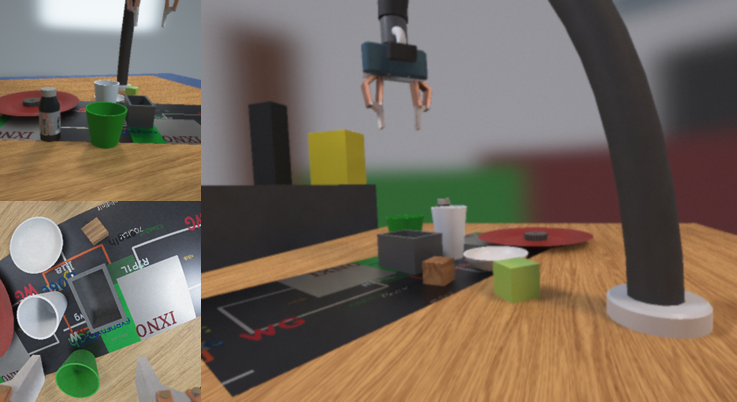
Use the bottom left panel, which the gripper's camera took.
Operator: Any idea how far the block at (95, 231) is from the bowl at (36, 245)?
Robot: 12.1 cm
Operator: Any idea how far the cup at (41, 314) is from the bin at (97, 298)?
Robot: 11.1 cm
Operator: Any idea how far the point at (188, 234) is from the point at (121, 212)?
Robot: 13.8 cm
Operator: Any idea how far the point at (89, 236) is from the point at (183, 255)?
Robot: 18.4 cm
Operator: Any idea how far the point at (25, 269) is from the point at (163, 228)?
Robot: 27.1 cm
